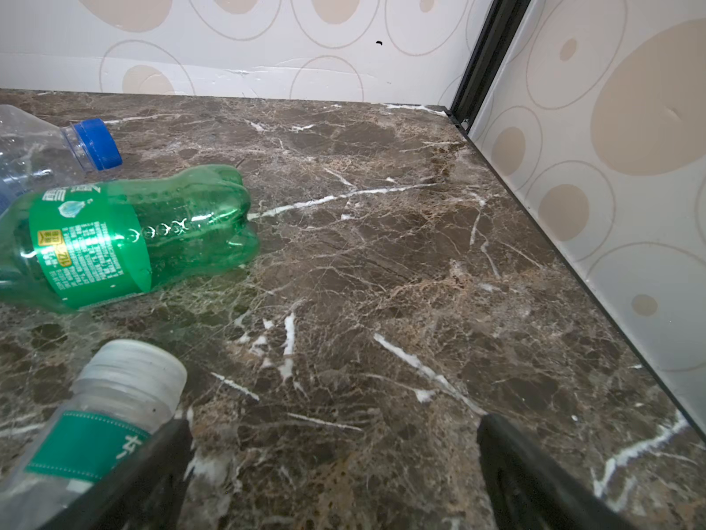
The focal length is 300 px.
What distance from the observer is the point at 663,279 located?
0.854 feet

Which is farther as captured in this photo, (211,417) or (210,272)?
(210,272)

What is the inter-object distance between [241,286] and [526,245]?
0.774ft

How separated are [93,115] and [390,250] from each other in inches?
12.50

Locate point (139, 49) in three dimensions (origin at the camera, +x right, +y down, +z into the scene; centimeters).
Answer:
(-24.5, -23.1, 32.1)

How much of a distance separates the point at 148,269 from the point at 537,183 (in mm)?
400

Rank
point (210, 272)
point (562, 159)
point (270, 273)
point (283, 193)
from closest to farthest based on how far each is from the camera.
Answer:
1. point (210, 272)
2. point (270, 273)
3. point (283, 193)
4. point (562, 159)

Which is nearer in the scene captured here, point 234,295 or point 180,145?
point 234,295

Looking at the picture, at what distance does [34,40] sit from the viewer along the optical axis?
11.54 inches

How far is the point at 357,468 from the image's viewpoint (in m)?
0.145

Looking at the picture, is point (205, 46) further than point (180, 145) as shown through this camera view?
Yes

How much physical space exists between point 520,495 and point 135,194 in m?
0.188

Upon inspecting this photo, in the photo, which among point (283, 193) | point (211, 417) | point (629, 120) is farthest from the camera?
point (629, 120)

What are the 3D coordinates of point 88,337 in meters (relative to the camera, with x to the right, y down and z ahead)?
(-0.148, 0.038, 0.156)

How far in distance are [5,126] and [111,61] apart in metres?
0.225

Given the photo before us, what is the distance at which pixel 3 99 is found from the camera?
26.7 cm

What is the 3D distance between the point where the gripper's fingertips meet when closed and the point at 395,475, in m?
0.075

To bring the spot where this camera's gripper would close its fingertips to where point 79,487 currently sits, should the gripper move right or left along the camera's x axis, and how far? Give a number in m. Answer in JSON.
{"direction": "left", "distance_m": 0.082}

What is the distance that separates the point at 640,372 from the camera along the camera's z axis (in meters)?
0.207

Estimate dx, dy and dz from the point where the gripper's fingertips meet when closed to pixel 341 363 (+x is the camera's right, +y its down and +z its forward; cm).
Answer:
(0.0, 0.4, 8.0)

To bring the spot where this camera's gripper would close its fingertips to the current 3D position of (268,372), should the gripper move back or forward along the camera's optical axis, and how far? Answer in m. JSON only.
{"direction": "forward", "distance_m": 0.069}

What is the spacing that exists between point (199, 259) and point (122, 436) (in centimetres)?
8.2

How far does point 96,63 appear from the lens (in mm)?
319

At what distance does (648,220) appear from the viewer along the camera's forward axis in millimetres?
267

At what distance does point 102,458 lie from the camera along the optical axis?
0.324 feet

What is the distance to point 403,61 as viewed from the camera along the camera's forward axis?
39.7 cm

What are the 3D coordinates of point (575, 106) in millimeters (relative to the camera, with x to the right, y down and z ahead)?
(226, -152, 317)
